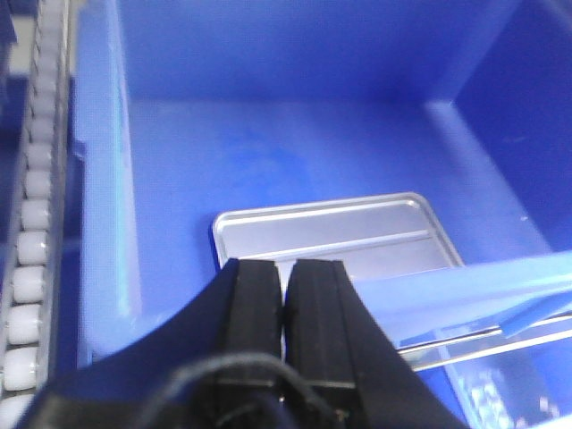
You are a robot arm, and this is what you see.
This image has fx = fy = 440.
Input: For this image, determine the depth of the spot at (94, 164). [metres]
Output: 0.222 m
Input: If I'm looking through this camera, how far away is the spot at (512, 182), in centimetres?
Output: 51.9 cm
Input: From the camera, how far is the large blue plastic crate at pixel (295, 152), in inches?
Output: 19.3 in
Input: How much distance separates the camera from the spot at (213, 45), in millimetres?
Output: 455 mm
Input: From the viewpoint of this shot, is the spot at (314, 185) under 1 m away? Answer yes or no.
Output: yes
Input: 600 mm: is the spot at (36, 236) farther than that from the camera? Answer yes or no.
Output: no
